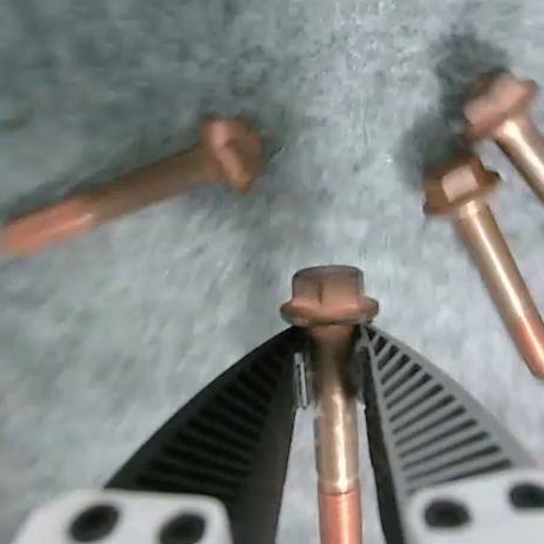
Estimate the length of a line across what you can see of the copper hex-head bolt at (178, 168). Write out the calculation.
Actual size ≈ 6.0 cm
Edge pixels: (41, 208), (261, 145)
Size in the image = √((261 − 41)² + (208 − 145)²) = 229 px
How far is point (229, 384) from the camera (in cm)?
10.4
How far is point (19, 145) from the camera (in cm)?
13.7
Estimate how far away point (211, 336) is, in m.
0.156
